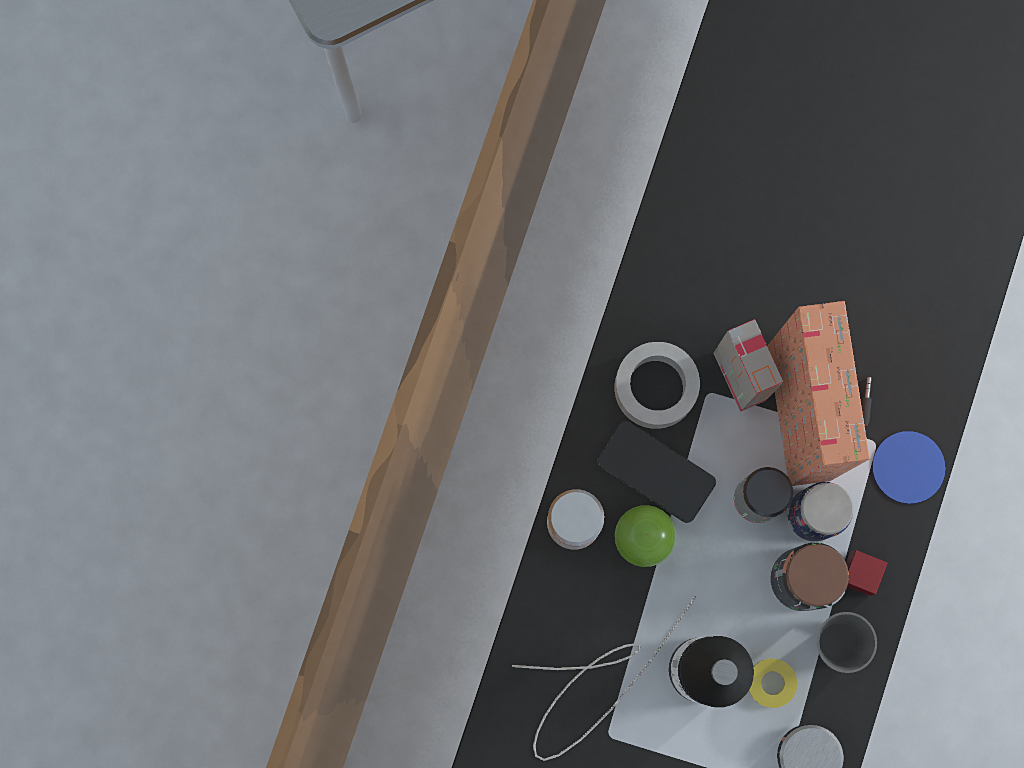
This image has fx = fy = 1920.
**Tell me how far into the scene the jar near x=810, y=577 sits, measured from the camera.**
Looks like 2.47 metres.

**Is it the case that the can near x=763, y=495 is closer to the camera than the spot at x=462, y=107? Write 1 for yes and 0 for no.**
1

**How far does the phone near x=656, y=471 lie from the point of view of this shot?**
2.63 metres.

